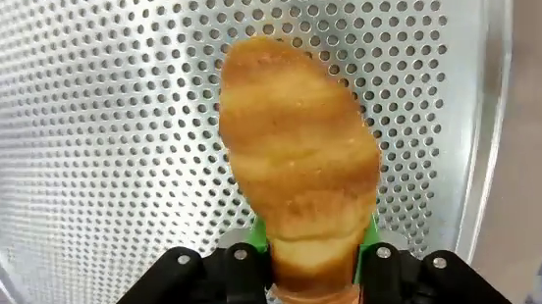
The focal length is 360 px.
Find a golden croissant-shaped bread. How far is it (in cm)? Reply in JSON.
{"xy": [303, 151], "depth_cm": 10.5}
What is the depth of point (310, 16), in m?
0.154
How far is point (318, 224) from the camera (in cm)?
10.1
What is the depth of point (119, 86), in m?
0.161
